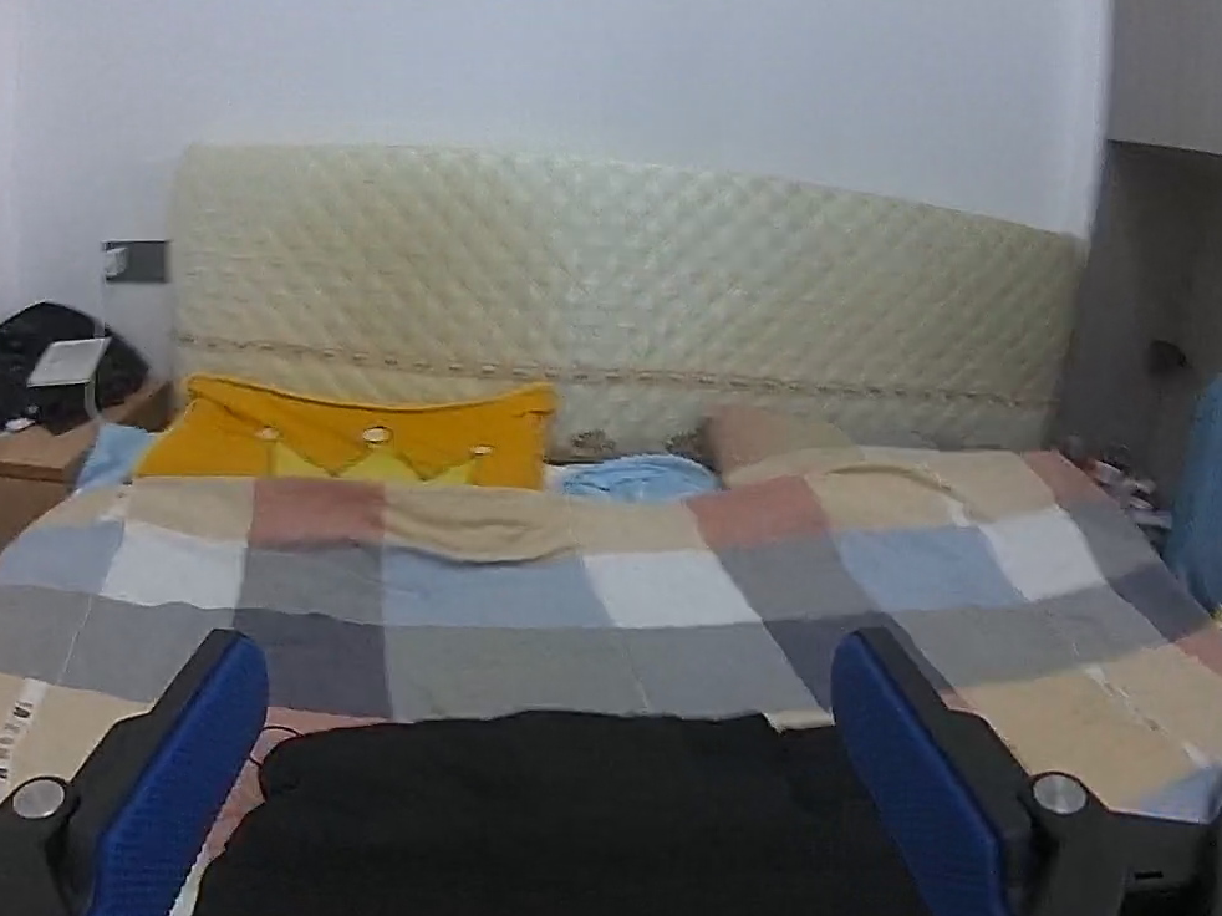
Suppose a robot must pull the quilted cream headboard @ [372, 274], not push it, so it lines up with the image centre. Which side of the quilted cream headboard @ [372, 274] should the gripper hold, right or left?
Right.
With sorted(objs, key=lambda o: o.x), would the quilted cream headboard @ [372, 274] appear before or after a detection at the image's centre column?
Before.
